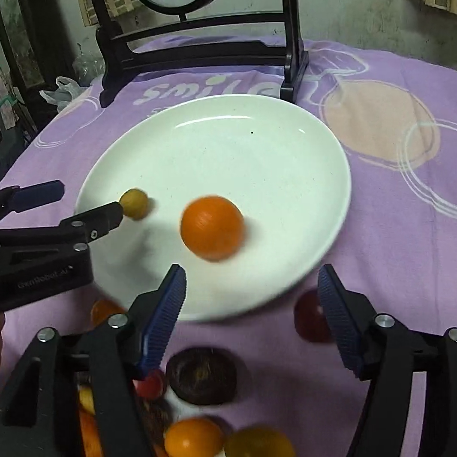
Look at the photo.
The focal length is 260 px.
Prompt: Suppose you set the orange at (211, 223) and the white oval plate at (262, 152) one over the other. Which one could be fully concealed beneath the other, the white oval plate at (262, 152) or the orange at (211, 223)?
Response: the orange

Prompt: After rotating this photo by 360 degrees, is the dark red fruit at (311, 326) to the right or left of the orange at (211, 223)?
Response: right

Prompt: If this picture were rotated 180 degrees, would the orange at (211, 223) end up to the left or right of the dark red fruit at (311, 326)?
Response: right

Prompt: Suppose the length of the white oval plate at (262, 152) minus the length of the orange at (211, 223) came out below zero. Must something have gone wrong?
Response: yes

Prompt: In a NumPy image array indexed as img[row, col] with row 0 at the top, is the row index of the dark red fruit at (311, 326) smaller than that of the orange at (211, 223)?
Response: no

